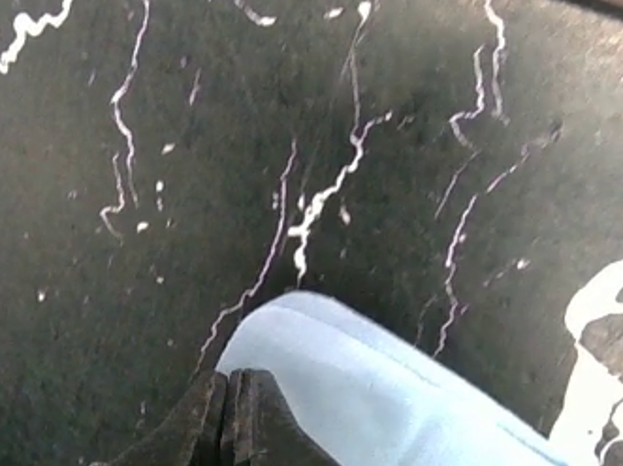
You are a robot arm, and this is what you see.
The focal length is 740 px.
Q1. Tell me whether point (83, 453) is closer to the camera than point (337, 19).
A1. No.

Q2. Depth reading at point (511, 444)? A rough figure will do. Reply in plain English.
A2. 5 inches or so.

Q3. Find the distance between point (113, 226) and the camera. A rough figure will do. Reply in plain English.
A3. That's 6 inches.

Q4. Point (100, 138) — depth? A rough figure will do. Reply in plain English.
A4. Depth: 6 inches.

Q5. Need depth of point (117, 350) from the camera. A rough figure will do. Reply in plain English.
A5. 6 inches or so.

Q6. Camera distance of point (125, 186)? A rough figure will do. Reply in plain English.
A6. Around 6 inches.

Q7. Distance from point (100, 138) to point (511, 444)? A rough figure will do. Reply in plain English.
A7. 4 inches or so.

